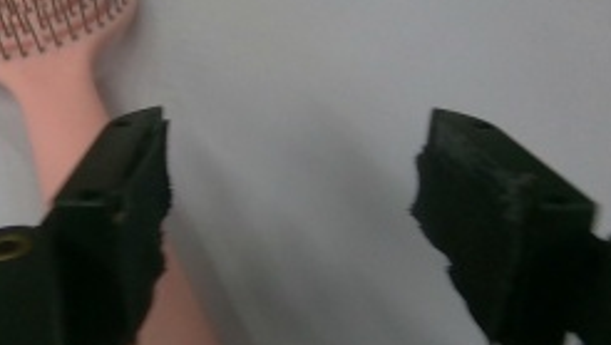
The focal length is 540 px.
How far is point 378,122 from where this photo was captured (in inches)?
6.93

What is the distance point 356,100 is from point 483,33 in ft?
0.20

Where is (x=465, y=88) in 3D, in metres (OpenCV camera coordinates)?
(0.054, -0.029, 0.189)

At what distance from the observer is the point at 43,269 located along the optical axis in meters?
0.06

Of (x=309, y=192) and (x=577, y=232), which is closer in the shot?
(x=577, y=232)

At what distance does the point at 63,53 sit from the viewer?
144mm

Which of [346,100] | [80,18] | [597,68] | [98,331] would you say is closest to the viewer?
[98,331]

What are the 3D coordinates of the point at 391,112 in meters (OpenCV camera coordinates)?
(0.027, -0.020, 0.179)

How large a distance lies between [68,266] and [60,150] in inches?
2.17

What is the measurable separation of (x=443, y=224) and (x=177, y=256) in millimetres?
75

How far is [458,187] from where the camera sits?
0.296 ft

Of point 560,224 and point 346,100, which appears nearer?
point 560,224

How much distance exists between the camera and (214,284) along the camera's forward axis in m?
0.14

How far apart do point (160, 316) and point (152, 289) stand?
0.67 inches

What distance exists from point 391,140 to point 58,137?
101 millimetres

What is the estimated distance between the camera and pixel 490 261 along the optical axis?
8.2 cm

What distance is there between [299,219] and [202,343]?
66mm

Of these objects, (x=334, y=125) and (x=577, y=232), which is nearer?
(x=577, y=232)

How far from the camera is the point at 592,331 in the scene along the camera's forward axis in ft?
0.24

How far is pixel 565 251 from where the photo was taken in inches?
2.98

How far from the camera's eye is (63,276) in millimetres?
67

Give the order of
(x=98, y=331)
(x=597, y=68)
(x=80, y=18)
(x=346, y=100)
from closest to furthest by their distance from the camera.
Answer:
1. (x=98, y=331)
2. (x=80, y=18)
3. (x=346, y=100)
4. (x=597, y=68)

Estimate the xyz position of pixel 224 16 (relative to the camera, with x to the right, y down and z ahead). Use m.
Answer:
(-0.028, -0.054, 0.182)
